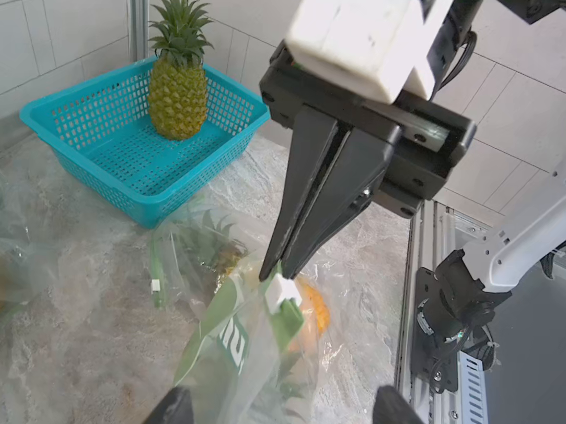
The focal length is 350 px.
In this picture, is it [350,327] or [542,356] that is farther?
[542,356]

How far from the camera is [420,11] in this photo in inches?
3.33

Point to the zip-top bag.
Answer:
(233,348)

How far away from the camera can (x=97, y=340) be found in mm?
435

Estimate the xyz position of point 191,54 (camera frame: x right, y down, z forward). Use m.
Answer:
(-0.156, -0.251, 0.584)

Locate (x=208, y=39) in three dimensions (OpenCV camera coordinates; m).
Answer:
(-0.160, -0.348, 0.740)

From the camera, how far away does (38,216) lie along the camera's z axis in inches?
20.17

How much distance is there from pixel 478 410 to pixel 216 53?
0.770m

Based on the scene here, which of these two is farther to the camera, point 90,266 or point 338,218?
point 90,266

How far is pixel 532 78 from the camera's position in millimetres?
610

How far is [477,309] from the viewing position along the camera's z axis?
48.7cm

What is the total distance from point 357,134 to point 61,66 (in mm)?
667

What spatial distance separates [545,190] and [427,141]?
1.067 feet

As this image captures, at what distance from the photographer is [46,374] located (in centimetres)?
39.8

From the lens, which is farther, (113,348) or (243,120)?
(243,120)

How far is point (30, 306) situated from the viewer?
1.433 ft

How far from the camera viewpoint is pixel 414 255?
2.213 ft

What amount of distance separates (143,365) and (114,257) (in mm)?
154
